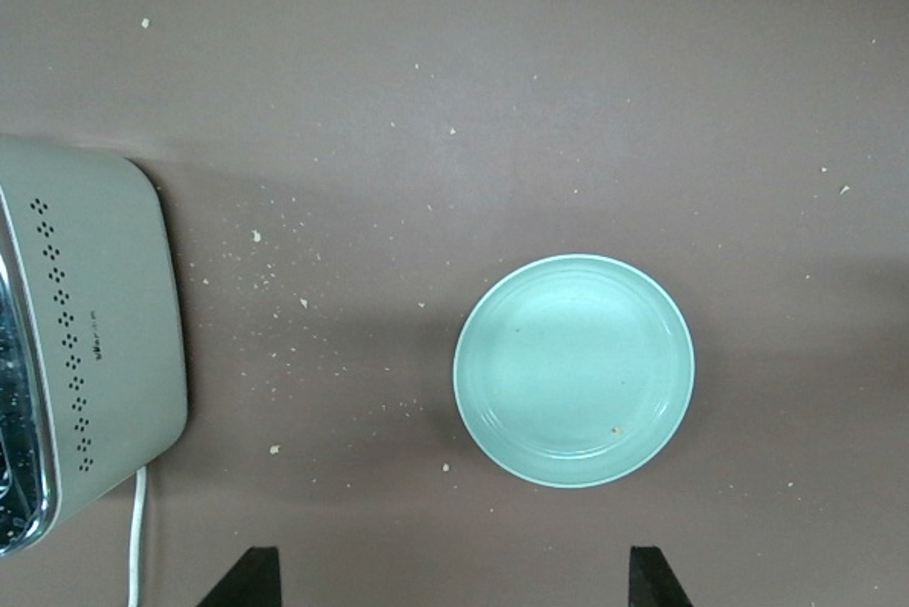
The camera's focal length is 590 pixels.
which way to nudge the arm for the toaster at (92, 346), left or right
Left
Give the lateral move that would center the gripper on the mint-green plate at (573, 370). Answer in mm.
77 millimetres to the right
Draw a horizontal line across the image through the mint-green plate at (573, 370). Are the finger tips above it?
Nope
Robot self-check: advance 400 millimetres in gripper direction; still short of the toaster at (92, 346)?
Nope
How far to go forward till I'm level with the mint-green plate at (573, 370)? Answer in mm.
342 millimetres
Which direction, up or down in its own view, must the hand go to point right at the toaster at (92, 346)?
Up
